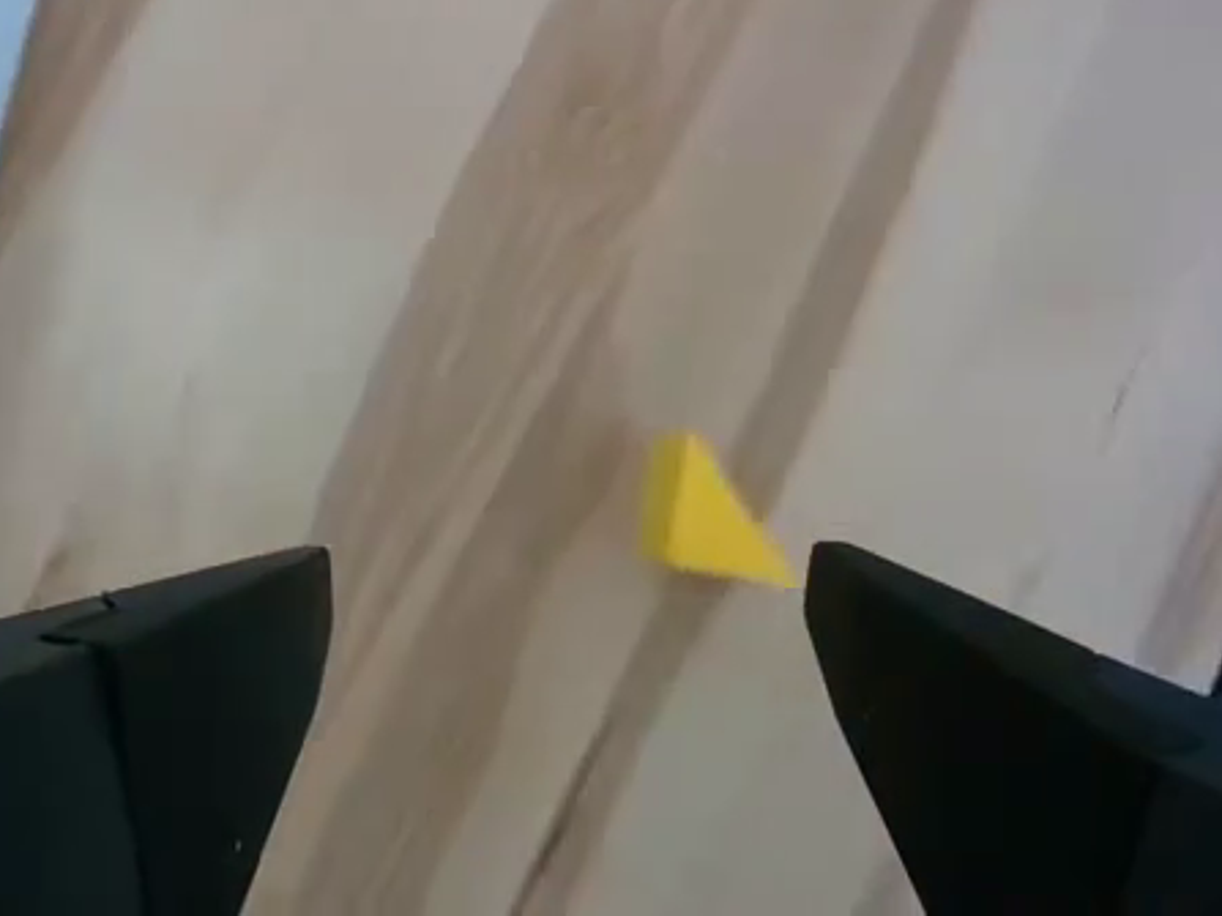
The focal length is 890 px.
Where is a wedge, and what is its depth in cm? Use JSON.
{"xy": [714, 512], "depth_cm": 19.2}
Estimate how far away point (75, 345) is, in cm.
21.1
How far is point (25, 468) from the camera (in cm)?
20.8
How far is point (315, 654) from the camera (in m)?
0.100
